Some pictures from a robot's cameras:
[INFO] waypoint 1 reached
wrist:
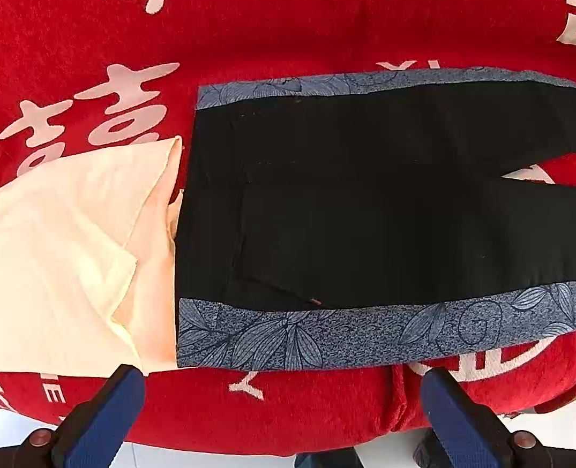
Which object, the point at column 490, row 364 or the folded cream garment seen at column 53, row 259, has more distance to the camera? the folded cream garment seen at column 53, row 259
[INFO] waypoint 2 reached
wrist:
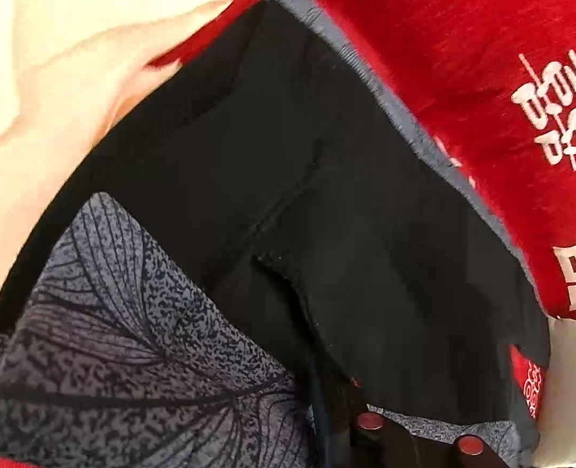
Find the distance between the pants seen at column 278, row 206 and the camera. 15.3 centimetres
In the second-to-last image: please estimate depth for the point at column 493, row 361 26.8 centimetres
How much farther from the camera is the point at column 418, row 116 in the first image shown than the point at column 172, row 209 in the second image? 21.7 centimetres
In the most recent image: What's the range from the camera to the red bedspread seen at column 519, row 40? 23.4 centimetres
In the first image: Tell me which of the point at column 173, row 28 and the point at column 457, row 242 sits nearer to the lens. the point at column 457, row 242
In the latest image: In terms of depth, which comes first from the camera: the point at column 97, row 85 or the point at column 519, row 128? the point at column 97, row 85
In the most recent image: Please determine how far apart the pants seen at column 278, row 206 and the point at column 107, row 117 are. 9.9 centimetres
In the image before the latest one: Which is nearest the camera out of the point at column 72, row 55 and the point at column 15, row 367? the point at column 15, row 367
